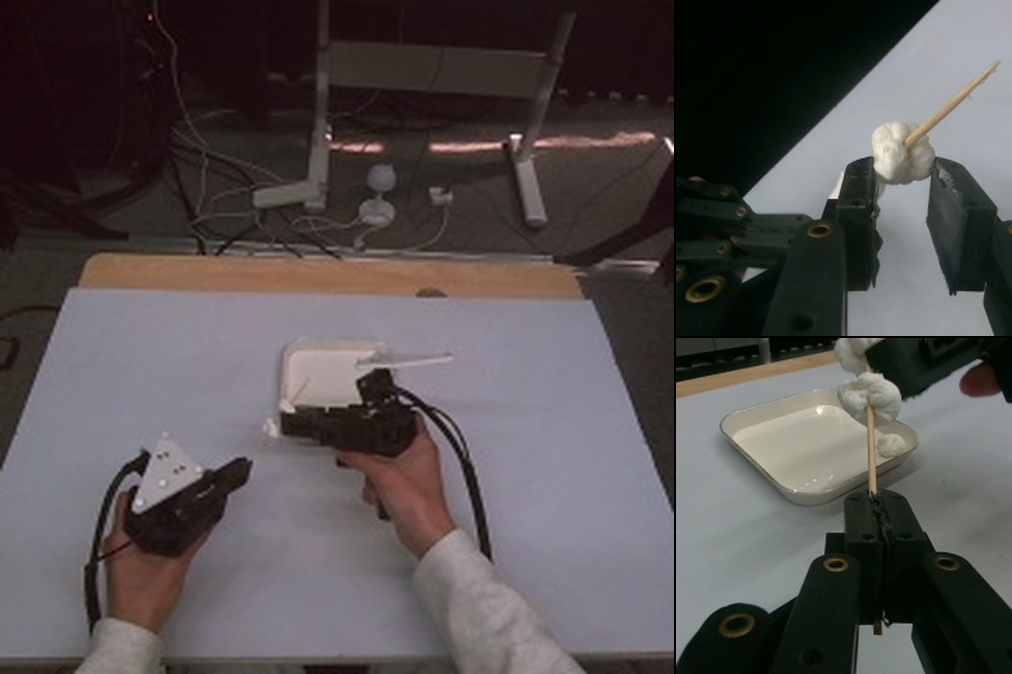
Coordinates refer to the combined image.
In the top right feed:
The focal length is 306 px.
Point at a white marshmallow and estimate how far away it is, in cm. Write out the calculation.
Location: (900, 161)
Edge pixels: (874, 156), (932, 148)
Size in pixels = √((932 − 874)² + (156 − 148)²) = 59 px
Physical size ≈ 2.0 cm
Distance from the camera = focal length × physical size / size in pixels = 306 × 2.0 / 59 = 10.4 cm
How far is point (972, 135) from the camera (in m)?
0.261
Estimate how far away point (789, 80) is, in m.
0.612
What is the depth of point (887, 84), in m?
0.400
